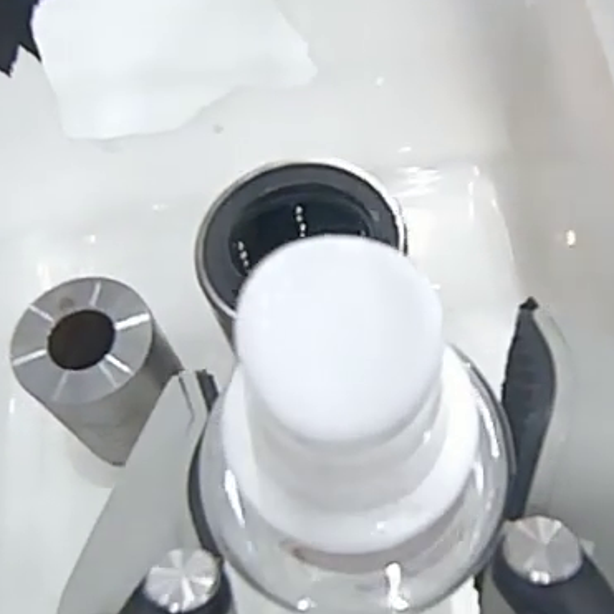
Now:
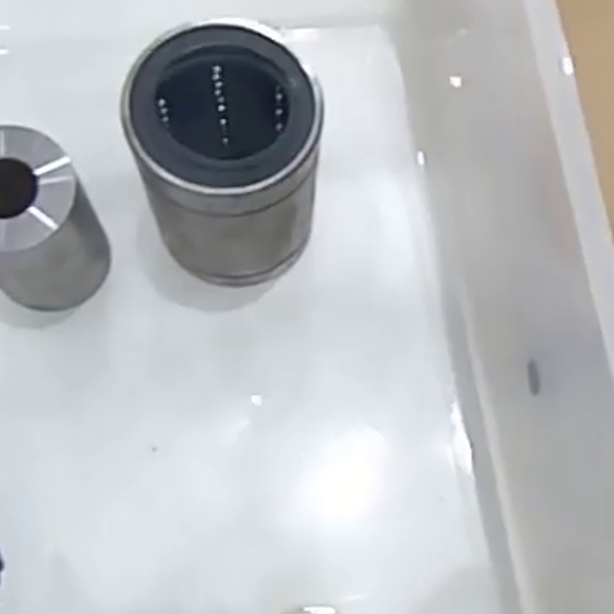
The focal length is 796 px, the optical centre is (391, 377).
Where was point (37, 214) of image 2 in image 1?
[112, 362]
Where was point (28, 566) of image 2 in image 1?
out of view
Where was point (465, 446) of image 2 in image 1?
out of view
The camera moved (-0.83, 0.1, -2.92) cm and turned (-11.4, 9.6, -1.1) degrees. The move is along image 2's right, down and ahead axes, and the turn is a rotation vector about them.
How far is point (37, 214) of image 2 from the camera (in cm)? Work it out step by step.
Match in image 1: (112, 362)
Lens distortion: small
Without the rotation = (112, 362) rotated by (11.4, -9.6, 1.1) degrees = (-57, 185)
Shift in x = -57 - 37 = -94 px
Pixels from centre = -57 - 391 = -448 px
Depth = (focal length * move right - pixels from centre * move ahead) / shift = (796 * (-0.83) - (-448) * (-2.92)) / (-94) = (-660.68 - 1308.16) / (-94) = -1968.84 / (-94) = 20.9 cm
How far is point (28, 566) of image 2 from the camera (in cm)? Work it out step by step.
Match in image 1: out of view, so can't triangulate
Estimated depth ≈ 24.0 cm
